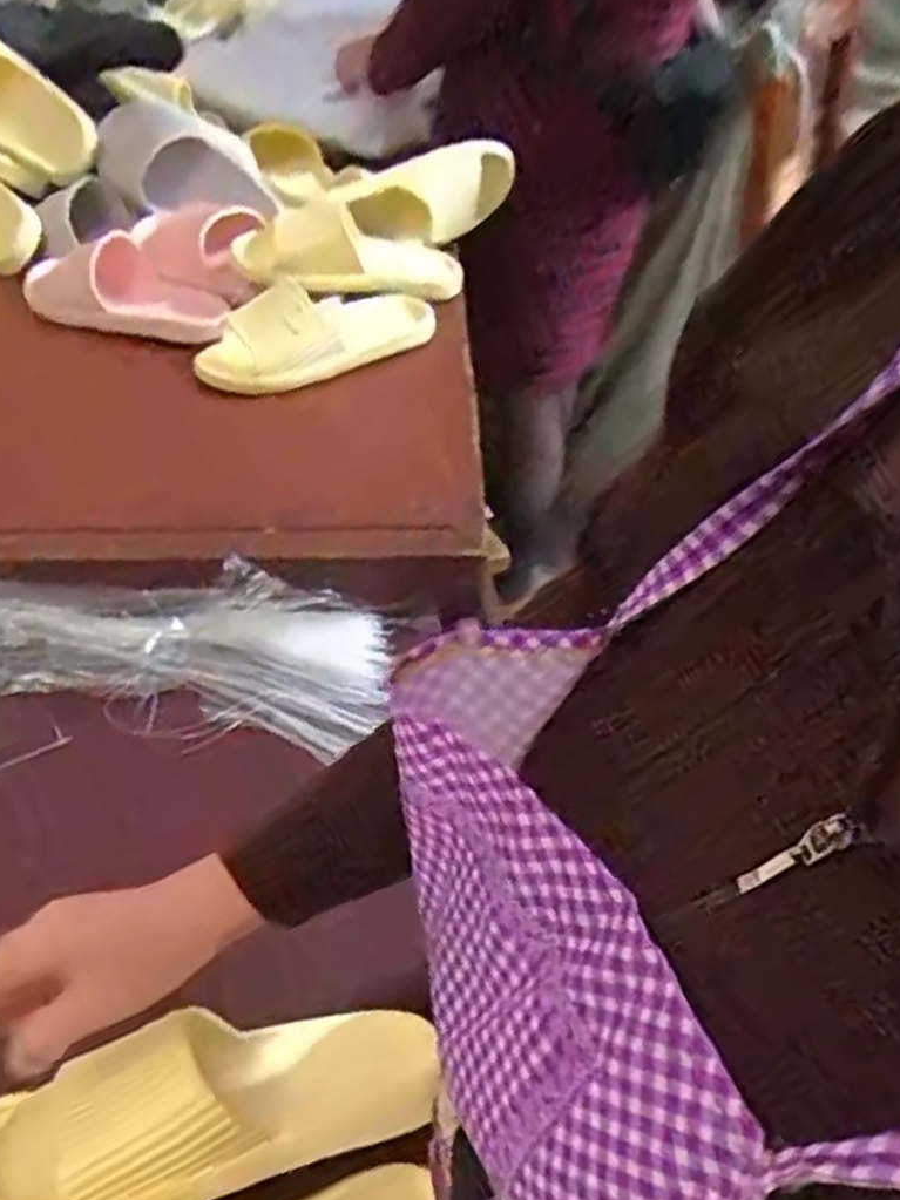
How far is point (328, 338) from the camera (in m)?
0.917
